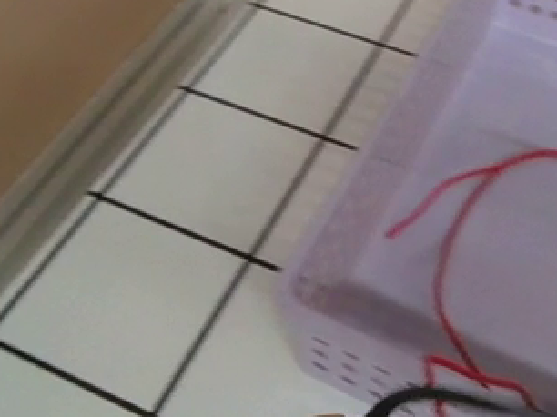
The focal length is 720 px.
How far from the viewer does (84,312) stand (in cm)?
38.4

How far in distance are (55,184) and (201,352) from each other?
153 mm

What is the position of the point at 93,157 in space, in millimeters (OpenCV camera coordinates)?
(-114, -32, 460)

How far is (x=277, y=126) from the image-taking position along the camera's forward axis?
46.1cm

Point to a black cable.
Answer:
(486, 396)

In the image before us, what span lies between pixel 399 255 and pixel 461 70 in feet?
0.494

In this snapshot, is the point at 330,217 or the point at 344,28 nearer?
the point at 330,217

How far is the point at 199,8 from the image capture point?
1.851ft

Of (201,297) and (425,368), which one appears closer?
(425,368)

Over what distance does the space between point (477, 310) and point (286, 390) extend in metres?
0.109

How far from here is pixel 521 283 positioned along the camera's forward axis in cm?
38.5

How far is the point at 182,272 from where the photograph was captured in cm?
39.8

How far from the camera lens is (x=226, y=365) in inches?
14.34

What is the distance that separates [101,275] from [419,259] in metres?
0.174

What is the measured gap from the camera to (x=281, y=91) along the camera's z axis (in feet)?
1.573

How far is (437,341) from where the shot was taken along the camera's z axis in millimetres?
366

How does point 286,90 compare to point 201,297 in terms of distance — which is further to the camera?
point 286,90

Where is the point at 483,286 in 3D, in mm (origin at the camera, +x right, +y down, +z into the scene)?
(111, 42, 384)
